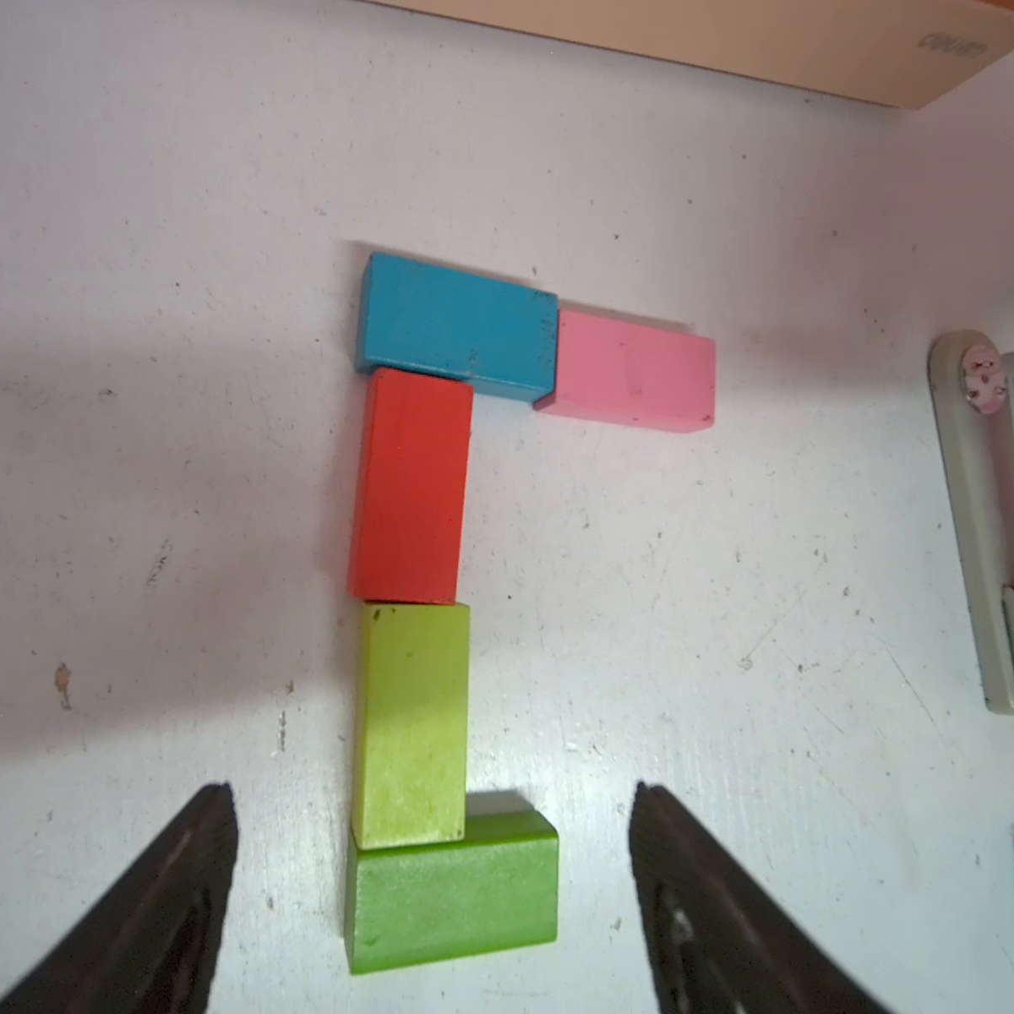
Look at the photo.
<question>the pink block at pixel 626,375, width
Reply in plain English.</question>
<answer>My estimate is 3.1 cm.</answer>
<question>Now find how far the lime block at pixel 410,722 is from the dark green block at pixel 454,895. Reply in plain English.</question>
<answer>About 4.6 cm apart.</answer>
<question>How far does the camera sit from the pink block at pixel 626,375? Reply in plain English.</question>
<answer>About 17.7 cm from the camera.</answer>
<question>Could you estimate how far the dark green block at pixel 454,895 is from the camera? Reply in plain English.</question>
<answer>The dark green block at pixel 454,895 sits about 15.4 cm away.</answer>
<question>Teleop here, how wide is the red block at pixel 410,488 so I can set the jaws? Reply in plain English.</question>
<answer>Something like 3.0 cm.</answer>
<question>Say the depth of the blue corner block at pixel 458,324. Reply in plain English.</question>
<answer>Maybe 16.3 cm.</answer>
